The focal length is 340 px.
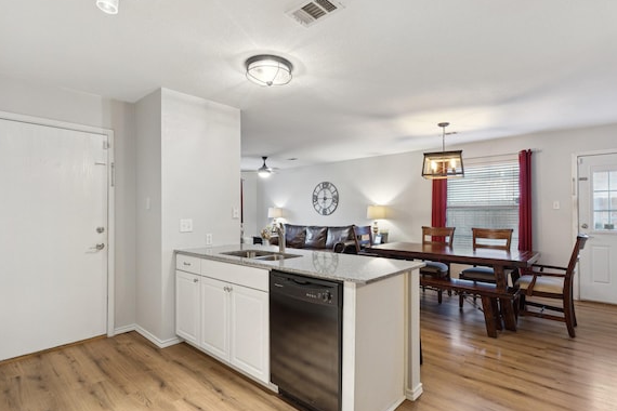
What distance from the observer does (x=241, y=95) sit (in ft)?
10.9

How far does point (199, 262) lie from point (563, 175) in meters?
4.89

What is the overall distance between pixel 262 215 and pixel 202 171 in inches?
231

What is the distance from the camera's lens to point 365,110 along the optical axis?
378 centimetres

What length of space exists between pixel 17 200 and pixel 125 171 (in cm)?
89

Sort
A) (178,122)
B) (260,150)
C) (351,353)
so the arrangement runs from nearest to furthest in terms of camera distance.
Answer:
1. (351,353)
2. (178,122)
3. (260,150)

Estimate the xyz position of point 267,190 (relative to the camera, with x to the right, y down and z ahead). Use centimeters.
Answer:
(-108, -39, 903)

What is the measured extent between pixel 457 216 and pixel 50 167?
5.55 meters

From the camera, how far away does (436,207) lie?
5.78m

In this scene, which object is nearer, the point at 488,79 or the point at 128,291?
the point at 488,79

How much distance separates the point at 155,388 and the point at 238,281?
91 cm

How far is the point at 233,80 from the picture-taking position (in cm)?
294

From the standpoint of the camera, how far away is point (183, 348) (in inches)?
121

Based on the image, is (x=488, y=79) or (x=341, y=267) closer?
(x=341, y=267)

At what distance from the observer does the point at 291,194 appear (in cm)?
843

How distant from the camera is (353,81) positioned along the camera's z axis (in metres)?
2.93

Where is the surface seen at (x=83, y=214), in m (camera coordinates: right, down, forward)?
(-2.12, 0.09, 3.23)

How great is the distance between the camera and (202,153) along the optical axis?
11.1 ft

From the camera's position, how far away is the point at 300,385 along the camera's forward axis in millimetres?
2055

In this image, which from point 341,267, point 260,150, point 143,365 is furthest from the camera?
point 260,150

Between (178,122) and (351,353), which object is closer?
(351,353)

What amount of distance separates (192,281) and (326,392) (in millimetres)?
1598

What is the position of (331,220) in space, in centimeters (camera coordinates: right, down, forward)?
(53, 33, 758)
